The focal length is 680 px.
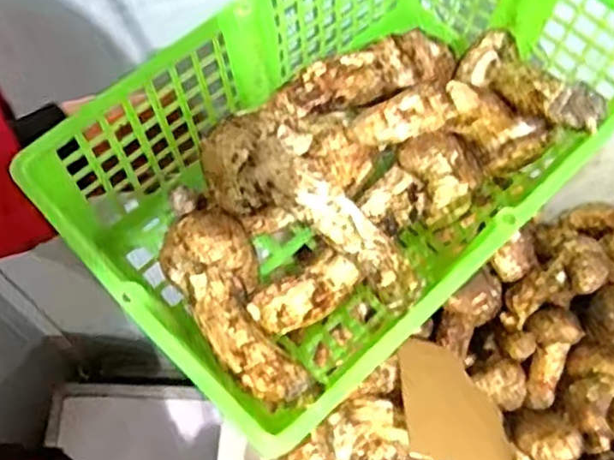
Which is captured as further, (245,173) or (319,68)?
(319,68)

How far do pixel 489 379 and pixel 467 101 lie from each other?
0.216 meters

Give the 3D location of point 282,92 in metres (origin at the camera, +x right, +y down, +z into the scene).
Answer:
(-0.017, -0.095, 0.470)

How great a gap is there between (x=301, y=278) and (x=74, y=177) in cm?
14.7

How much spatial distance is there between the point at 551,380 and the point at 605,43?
0.240 metres

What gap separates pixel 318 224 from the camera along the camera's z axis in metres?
0.399

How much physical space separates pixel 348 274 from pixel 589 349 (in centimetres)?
20.8

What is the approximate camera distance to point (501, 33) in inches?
18.13

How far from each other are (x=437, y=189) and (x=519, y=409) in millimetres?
198

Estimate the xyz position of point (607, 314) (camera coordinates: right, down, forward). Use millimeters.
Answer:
(209, 59, 473)

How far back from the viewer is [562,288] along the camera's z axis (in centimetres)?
49.3

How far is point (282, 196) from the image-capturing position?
15.70 inches

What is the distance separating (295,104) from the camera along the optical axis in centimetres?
46.5

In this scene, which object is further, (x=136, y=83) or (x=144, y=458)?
(x=144, y=458)

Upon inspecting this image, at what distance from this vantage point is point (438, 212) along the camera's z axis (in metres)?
0.427

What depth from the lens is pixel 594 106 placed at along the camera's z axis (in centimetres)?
37.2

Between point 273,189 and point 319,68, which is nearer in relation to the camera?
point 273,189

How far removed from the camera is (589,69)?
1.493 ft

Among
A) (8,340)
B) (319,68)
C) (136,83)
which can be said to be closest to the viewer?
(136,83)

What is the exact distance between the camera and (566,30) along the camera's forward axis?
455 mm

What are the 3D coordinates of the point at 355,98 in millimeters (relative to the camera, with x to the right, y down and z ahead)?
(34, -91, 471)

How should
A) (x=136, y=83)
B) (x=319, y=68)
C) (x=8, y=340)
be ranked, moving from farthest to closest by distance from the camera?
(x=8, y=340), (x=319, y=68), (x=136, y=83)

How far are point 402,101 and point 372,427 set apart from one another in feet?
0.766
